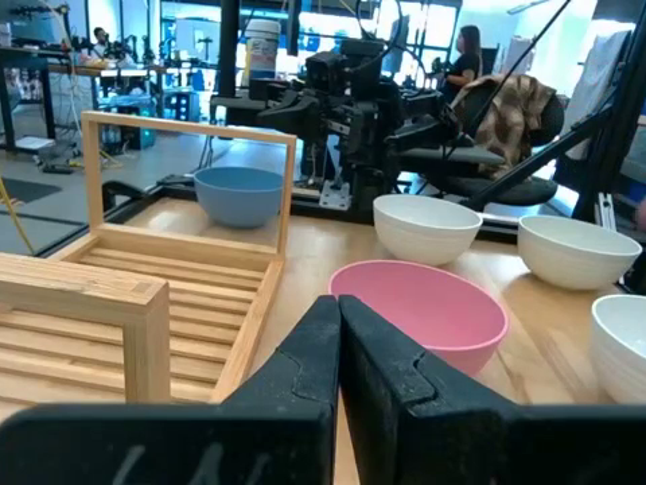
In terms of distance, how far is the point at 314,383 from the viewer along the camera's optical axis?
65mm

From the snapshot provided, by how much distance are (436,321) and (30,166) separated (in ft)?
12.967

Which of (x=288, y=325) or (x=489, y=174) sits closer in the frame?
(x=288, y=325)

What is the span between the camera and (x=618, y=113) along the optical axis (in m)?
0.664

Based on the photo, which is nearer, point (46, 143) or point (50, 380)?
point (50, 380)

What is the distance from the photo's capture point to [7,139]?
339.8 cm

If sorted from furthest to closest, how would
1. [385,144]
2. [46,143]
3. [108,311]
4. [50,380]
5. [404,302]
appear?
1. [46,143]
2. [385,144]
3. [404,302]
4. [50,380]
5. [108,311]

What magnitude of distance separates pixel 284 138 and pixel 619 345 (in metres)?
0.361

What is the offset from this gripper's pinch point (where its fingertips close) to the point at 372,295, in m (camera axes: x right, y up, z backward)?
(0.044, -0.033, -0.326)

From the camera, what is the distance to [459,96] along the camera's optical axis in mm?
1804

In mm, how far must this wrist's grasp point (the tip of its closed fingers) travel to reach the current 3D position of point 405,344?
31

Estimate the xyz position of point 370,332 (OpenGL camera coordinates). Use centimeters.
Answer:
(0.9, -1.8, -8.7)

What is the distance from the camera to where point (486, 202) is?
2.533ft

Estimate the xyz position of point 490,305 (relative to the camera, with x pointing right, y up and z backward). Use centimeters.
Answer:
(14.0, -5.3, -37.3)

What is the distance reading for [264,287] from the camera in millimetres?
471

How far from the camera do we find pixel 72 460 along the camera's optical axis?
1.29 inches

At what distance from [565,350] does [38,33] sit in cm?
433.4

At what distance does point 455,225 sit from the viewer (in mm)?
640

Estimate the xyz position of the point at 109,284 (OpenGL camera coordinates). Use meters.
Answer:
(-0.072, -0.014, -0.142)

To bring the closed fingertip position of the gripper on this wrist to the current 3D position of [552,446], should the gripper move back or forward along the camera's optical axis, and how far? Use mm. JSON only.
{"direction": "back", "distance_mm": 74}

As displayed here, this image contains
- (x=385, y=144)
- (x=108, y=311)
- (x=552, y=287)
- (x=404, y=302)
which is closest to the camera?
(x=108, y=311)

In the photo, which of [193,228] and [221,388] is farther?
[193,228]

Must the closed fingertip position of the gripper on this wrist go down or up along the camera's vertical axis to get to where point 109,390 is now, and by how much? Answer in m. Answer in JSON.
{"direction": "down", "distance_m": 0.090}

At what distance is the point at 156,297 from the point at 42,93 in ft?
14.321

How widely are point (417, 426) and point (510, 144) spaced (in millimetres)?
1821

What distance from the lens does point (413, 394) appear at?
0.063 meters

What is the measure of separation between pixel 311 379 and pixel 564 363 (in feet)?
1.480
